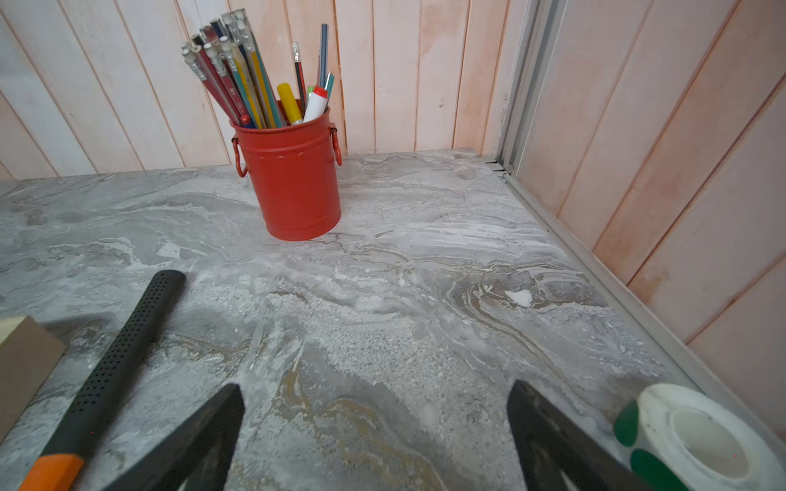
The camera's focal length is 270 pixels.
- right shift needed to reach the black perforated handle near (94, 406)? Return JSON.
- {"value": false}
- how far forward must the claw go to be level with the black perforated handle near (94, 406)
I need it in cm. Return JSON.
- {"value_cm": 4.8}
